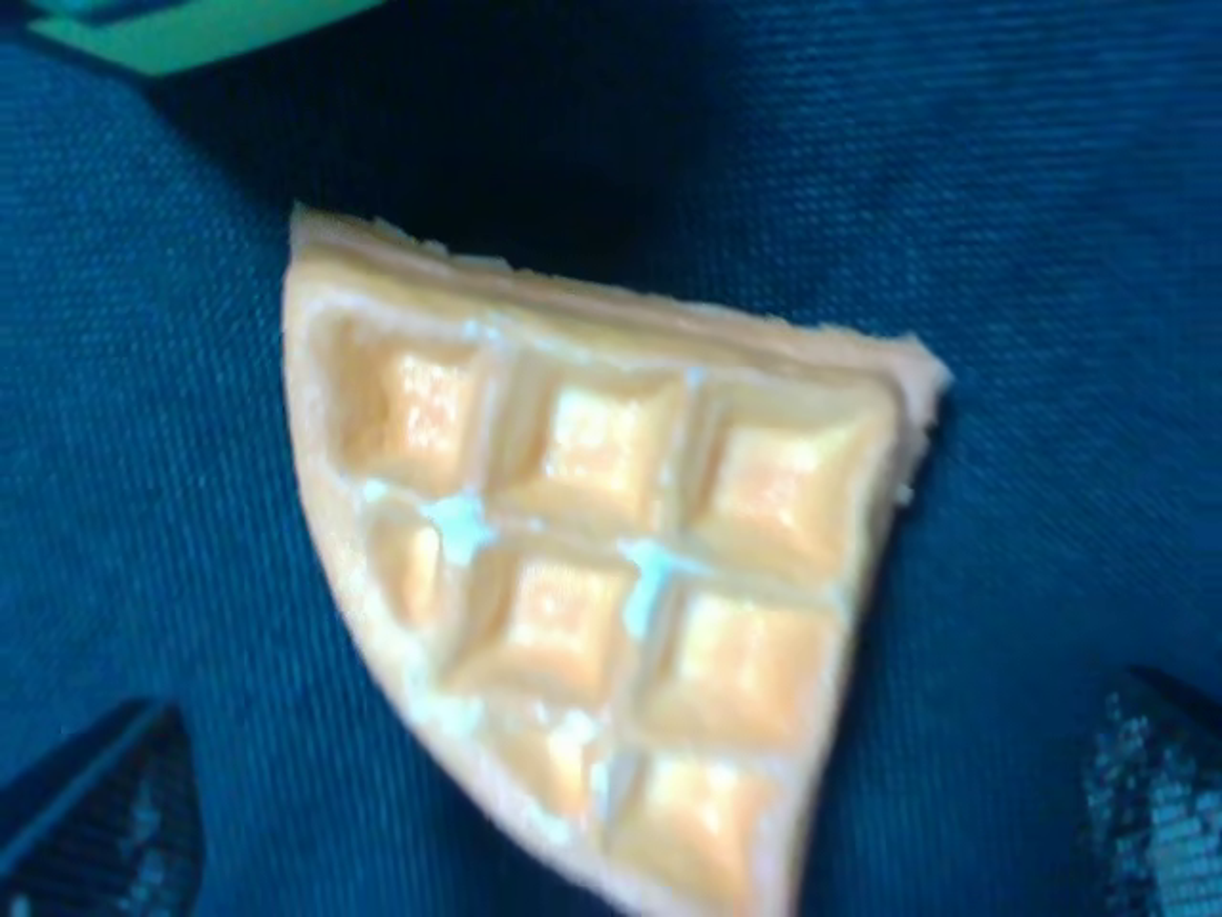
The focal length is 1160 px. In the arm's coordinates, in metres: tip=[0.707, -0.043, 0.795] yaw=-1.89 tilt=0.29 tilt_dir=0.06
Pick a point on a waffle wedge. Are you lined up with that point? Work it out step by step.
Waffle wedge: at (602, 633)
Going straight down, the gripper lands at: (649, 680)
Gap right in the image ≈ -0.005 m
Gap up in the image ≈ 0.006 m
Image right, in the arm's axes = (cos(yaw), sin(yaw)) = (cos(-1.89), sin(-1.89)) = (-0.314, -0.949)
Image up, in the arm's axes = (-sin(yaw), cos(yaw)) = (0.949, -0.314)
Move = gap right × image right + gap up × image up = -0.005 × (-0.314, -0.949) + 0.006 × (0.949, -0.314) = (0.007, 0.003) m
Target = tip + move = (0.707, -0.043) + (0.007, 0.003) = (0.714, -0.040) m
Length of the move = √(0.007² + 0.003²) = 0.008 m
Lined up (within 0.02 m)? 0.008 < 0.02, so yes
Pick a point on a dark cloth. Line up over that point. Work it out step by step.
Dark cloth: at (1070, 251)
Going straight down, the gripper lands at: (649, 680)
Gap right in the image ≈ 0.056 m
Gap up in the image ≈ 0.053 m
Image right, in the arm's axes = (cos(yaw), sin(yaw)) = (cos(-1.89), sin(-1.89)) = (-0.314, -0.949)
Image up, in the arm's axes = (-sin(yaw), cos(yaw)) = (0.949, -0.314)
Move = gap right × image right + gap up × image up = 0.056 × (-0.314, -0.949) + 0.053 × (0.949, -0.314) = (0.033, -0.070) m
Target = tip + move = (0.707, -0.043) + (0.033, -0.070) = (0.740, -0.113) m
Length of the move = √(0.033² + (-0.070)²) = 0.077 m
Lined up before moving (within 0.02 m)? 0.077 ≥ 0.02, so no
